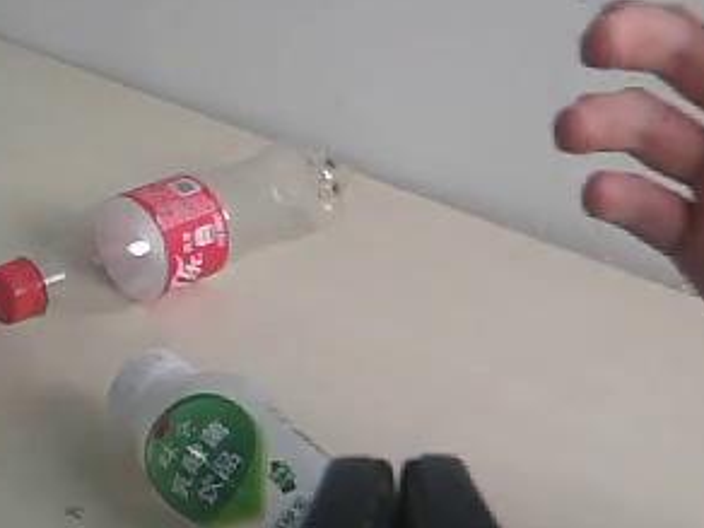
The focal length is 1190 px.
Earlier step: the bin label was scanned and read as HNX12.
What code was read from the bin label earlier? The bin label was read as HNX12.
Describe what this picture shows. A clear bottle with a red label and a white bottle with a green label lie on a pale surface near a red cap, with a person's fingers at the right and dark gripper tips at the bottom.
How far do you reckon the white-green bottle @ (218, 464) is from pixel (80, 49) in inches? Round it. 20 inches
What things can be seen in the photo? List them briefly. Two bottles, a red cap, a hand, gripper tips
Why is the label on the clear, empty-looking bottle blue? The label on the clear bottle is red, not blue.
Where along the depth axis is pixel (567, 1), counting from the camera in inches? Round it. 28 inches
